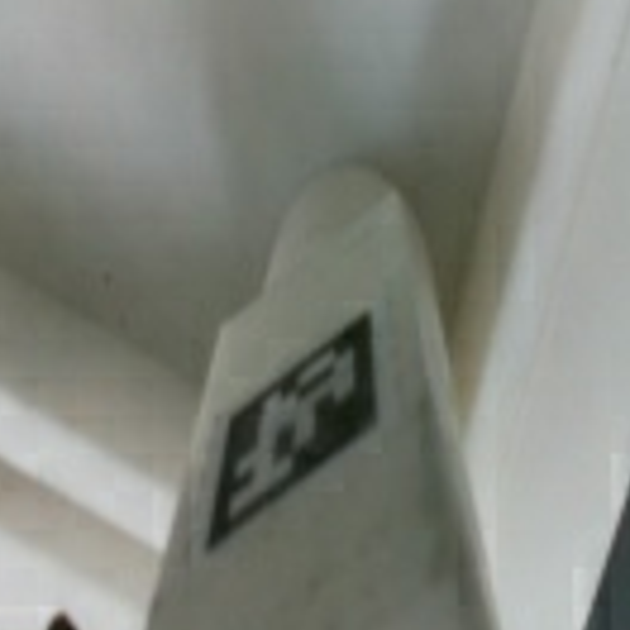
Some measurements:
### What distance separates the leg at (326, 484) from the camera? Reply in plain English.
In this image, the depth of the leg at (326, 484) is roughly 2.8 inches.

### how far between point (484, 255) and the leg at (326, 484)
Reply in plain English.
The Euclidean distance from point (484, 255) to the leg at (326, 484) measures 2.6 inches.

### Let me know the depth of point (226, 598). Reply in plain English.
In this image, the depth of point (226, 598) is roughly 2.7 inches.

### distance camera point (40, 508)
Reply in plain English.
Looking through the camera, point (40, 508) is about 5.0 inches away.

